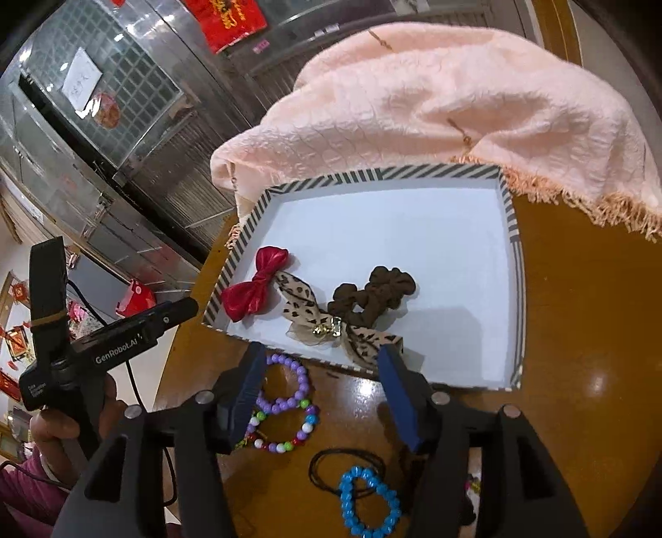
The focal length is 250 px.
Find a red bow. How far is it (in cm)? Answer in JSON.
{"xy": [257, 286], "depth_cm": 29.9}
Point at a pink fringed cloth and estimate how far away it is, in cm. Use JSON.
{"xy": [455, 95], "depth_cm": 21.8}
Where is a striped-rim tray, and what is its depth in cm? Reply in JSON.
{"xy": [372, 174], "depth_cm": 29.0}
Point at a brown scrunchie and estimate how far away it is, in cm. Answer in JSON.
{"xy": [381, 290], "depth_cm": 21.6}
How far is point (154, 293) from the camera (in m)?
2.308
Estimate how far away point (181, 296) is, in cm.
196.2
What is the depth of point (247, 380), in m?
0.091
